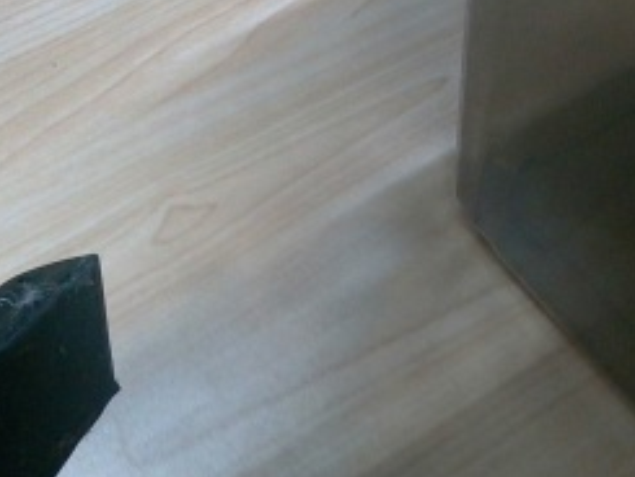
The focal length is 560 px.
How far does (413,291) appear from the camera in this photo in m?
0.157

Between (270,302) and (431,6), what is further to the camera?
(431,6)

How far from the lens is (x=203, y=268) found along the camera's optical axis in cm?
16.5

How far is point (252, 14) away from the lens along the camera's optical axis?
224 mm

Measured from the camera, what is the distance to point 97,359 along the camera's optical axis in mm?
82

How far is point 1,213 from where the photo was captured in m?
0.181

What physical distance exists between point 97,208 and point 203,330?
0.187ft

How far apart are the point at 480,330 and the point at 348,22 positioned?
0.131m

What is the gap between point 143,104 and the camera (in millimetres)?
202

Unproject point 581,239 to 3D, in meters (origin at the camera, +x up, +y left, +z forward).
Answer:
(0.000, -0.055, 0.115)

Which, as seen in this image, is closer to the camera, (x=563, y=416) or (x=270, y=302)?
(x=563, y=416)

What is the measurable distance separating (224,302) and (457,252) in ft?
0.225

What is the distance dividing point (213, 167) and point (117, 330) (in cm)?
6.0

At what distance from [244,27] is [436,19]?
73 millimetres

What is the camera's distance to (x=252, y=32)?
8.59 inches

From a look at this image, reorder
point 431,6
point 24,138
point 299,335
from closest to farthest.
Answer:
point 299,335 < point 24,138 < point 431,6

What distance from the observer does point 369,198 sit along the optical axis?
6.88 inches

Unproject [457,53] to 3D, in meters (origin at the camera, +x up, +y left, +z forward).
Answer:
(0.067, -0.051, 0.206)

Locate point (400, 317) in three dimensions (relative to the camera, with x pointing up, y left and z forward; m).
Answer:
(-0.022, -0.023, 0.153)

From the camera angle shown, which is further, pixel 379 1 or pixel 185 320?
pixel 379 1

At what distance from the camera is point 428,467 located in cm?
13.3

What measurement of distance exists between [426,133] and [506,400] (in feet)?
0.296

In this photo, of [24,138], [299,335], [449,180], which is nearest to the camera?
[299,335]
